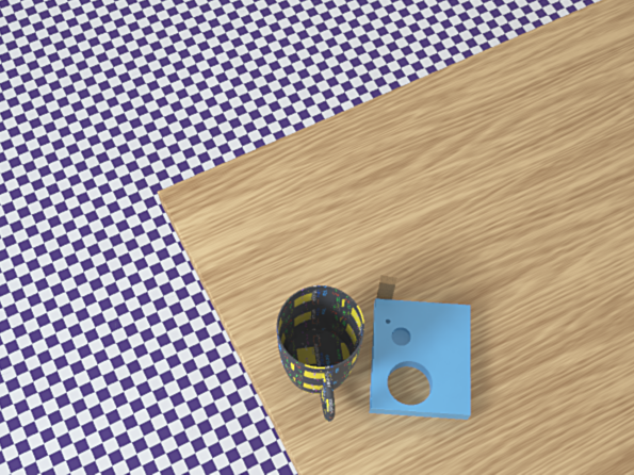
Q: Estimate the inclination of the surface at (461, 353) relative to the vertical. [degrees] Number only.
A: 90
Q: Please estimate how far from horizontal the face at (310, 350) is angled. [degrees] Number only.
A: 0
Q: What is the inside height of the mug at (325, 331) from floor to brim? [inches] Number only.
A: 4.8
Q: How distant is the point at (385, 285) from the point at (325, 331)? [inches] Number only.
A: 3.6
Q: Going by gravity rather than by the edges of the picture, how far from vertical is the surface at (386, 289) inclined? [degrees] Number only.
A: 1
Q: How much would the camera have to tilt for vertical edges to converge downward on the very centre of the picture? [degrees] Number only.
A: 25
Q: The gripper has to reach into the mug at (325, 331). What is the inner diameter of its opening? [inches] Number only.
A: 3.6
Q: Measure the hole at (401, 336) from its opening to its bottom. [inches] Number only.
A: 0.4
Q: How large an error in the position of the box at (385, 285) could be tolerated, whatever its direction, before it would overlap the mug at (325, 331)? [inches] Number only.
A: 2.5
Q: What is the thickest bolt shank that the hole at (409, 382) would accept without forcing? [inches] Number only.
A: 2.1
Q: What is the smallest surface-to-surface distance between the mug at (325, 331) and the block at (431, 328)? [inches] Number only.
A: 0.9
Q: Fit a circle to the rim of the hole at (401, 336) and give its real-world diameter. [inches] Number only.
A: 0.9
